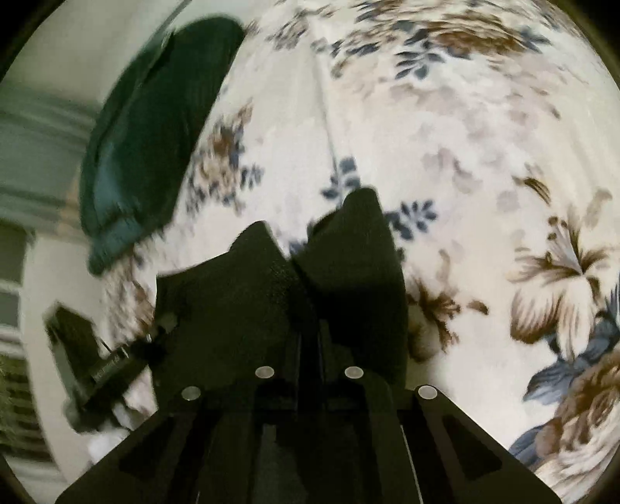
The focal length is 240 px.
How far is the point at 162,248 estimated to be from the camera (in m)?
0.427

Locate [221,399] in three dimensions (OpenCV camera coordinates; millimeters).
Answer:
(-29, 45, 65)

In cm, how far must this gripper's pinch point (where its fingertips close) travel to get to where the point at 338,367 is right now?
4.7

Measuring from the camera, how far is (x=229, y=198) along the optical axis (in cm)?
31.4

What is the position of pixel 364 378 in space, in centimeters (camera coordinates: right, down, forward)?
(1.8, 4.0, 7.4)

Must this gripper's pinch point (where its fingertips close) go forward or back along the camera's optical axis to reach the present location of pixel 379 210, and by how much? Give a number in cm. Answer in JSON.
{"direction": "forward", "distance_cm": 5.3}

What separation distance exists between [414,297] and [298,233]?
13.0 centimetres

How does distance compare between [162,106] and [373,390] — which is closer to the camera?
[373,390]

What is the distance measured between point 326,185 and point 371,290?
0.123 m

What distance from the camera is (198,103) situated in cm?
40.5

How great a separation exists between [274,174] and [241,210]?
2.51 inches

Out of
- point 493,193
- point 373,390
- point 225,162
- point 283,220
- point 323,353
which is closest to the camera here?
point 373,390

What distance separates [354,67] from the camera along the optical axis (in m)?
0.236

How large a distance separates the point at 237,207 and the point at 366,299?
22.2cm

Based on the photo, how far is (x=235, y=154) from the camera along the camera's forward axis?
33.1 cm

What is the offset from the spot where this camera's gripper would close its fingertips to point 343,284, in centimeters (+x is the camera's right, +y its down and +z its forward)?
(2.1, -2.2, 3.1)

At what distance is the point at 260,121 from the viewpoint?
0.316 meters

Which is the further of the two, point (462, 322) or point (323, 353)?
point (462, 322)

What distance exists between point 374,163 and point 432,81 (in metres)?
0.128

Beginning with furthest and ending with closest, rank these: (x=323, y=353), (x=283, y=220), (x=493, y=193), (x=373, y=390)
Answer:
(x=283, y=220)
(x=493, y=193)
(x=323, y=353)
(x=373, y=390)

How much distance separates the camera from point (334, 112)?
23.7 cm

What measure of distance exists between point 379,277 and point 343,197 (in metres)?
0.093

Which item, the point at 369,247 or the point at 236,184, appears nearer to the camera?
the point at 369,247

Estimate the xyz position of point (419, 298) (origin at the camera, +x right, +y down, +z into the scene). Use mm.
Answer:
(79, 26, 160)

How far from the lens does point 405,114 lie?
7.38 inches

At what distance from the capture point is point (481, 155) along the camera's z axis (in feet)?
0.472

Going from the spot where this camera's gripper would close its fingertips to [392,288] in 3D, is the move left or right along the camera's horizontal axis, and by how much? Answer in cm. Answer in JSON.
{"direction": "right", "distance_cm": 5.4}
